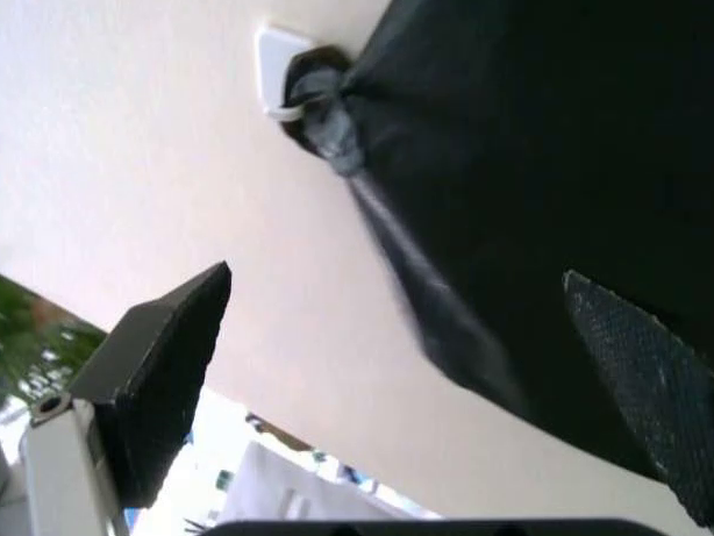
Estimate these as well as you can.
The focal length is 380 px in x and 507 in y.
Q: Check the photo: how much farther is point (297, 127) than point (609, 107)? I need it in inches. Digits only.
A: 3.2
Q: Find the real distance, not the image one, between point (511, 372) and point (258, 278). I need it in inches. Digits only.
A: 10.8
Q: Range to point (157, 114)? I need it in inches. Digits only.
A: 13.4
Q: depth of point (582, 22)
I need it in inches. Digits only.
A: 6.6
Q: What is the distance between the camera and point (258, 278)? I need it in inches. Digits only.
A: 17.0
